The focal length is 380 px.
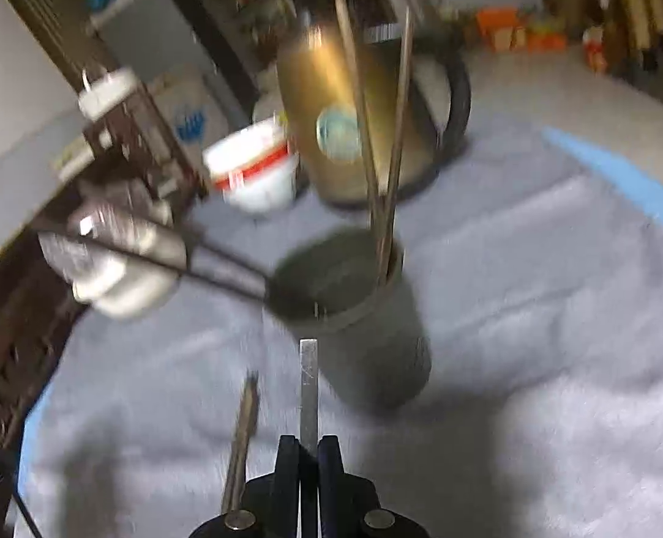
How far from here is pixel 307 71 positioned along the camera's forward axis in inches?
13.61

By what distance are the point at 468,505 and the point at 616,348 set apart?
0.147 m

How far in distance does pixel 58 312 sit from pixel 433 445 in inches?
25.71

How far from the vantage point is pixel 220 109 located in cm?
239.2

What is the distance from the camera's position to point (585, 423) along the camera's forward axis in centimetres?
17.4

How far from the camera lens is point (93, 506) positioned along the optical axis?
0.252m

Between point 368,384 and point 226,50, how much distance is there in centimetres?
325.1

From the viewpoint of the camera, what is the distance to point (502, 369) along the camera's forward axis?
8.86 inches

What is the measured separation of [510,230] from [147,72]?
2925 millimetres

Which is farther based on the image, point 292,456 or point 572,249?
point 572,249

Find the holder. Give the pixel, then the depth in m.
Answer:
(359, 320), 0.182 m

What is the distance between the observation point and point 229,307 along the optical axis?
0.394 metres

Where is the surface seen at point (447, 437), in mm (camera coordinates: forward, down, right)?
(205, 100, 73)

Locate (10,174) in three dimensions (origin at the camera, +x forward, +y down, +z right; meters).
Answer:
(1.317, -0.576, -1.530)

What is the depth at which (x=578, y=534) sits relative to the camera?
0.130 meters

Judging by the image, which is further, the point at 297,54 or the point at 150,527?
the point at 297,54

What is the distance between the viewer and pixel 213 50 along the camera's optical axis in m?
2.439

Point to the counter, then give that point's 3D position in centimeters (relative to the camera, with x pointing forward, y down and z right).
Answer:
(573, 344), at (21.5, 4.2, 16.6)

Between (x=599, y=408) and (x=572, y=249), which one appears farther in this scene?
(x=572, y=249)
